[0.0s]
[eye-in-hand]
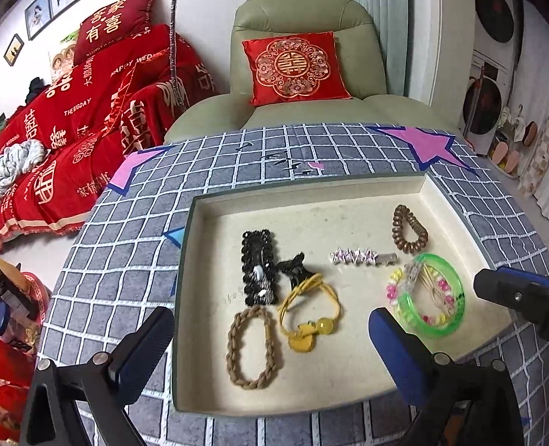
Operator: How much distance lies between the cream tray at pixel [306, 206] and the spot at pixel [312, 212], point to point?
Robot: 1.2 cm
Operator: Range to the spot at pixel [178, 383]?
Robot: 11.7 cm
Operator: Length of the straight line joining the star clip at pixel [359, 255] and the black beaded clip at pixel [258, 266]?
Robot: 9.4 cm
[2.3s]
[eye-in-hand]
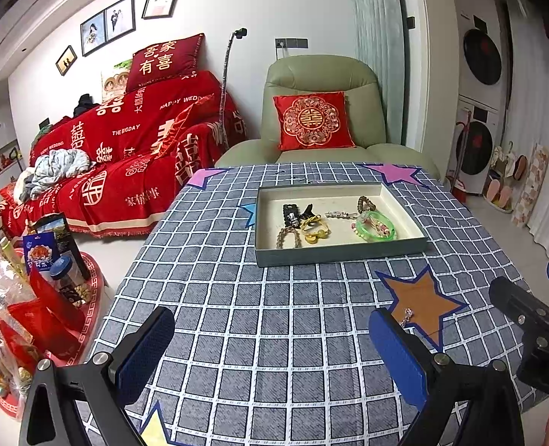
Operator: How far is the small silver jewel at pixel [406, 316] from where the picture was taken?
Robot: 25.3 cm
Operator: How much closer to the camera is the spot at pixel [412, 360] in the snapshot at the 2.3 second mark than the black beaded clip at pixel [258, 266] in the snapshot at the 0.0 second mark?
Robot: 13.4 cm
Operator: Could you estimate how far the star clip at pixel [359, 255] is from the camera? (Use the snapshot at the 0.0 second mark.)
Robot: 20.7 cm
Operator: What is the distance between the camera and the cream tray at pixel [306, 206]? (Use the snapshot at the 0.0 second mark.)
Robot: 26.3 cm
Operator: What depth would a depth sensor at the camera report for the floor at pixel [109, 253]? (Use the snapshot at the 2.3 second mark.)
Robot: 127.4 cm
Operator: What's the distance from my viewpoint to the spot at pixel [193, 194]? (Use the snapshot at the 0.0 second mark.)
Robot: 30.3 cm
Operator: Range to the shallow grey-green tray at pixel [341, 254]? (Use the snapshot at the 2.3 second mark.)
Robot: 34.0 cm
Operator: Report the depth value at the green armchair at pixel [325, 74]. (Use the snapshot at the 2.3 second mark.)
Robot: 123.2 cm
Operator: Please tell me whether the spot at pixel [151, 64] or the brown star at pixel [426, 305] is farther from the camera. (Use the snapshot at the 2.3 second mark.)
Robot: The spot at pixel [151, 64]
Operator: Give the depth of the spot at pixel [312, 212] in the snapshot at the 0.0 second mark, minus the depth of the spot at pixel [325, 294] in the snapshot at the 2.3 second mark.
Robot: -4.3 cm
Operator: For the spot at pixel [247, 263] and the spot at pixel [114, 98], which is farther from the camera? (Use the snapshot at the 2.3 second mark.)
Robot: The spot at pixel [114, 98]
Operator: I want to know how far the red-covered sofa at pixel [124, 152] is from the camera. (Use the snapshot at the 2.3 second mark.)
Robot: 152.4 cm
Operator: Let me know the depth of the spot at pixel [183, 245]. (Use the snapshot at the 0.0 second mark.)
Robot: 19.7 cm
